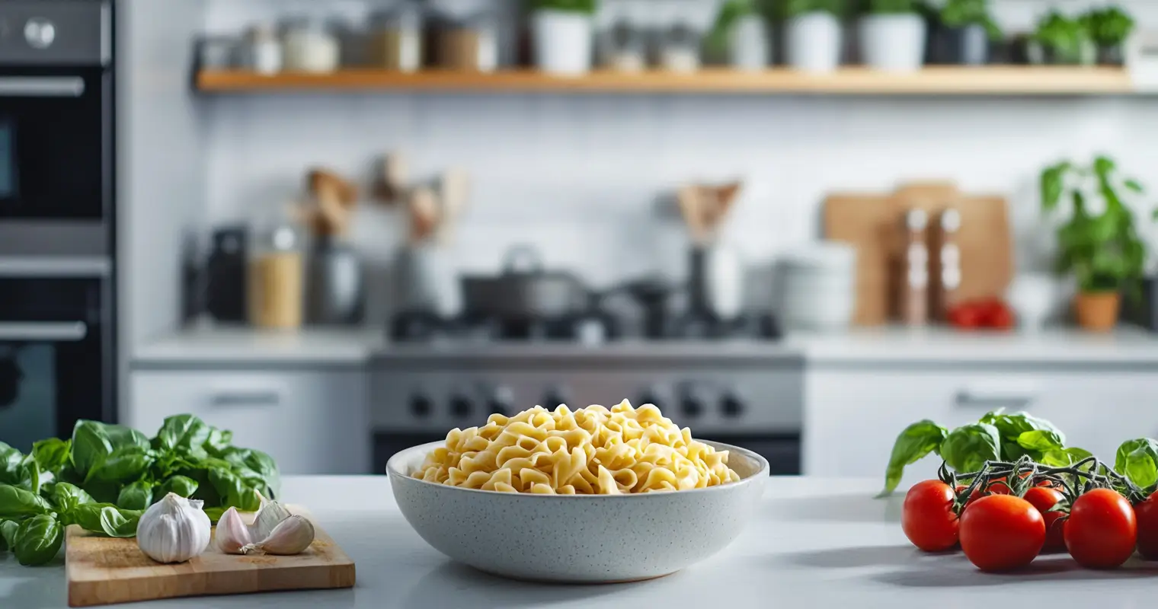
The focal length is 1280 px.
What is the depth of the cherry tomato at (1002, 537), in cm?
110.2
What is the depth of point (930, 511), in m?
1.186
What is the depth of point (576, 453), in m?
1.097
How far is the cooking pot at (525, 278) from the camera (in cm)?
322.7
